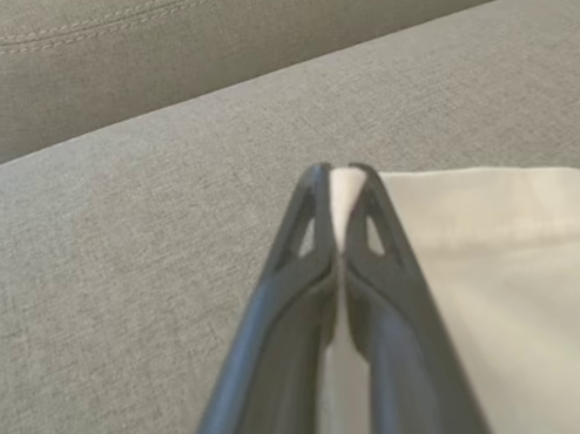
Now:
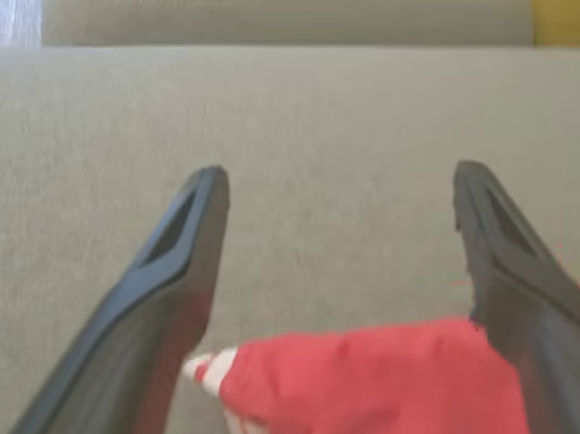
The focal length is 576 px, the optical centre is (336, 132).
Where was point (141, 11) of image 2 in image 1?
[35, 71]
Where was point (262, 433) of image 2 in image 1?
out of view
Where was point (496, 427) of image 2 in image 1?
out of view
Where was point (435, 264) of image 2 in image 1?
out of view
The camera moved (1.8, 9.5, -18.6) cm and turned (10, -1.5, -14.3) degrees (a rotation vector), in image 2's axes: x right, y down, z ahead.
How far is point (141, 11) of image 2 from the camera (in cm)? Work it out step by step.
Same point in image 1: (35, 71)
Lens distortion: small
Without the rotation = (35, 71) rotated by (-10, 1.5, 14.3) degrees = (69, 102)
Disparity in y = 102 - 11 = 91 px
Pixels from centre = 102 - 132 = -30 px
Depth = (focal length * move down - pixels from centre * move ahead) / disparity = (576 * 9.5 - (-30) * (-18.6)) / 91 = (5472 - 558) / 91 = 4914 / 91 = 54.0 cm
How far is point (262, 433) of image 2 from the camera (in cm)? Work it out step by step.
Same point in image 1: out of view, so can't triangulate
Depth ~ 19.1 cm
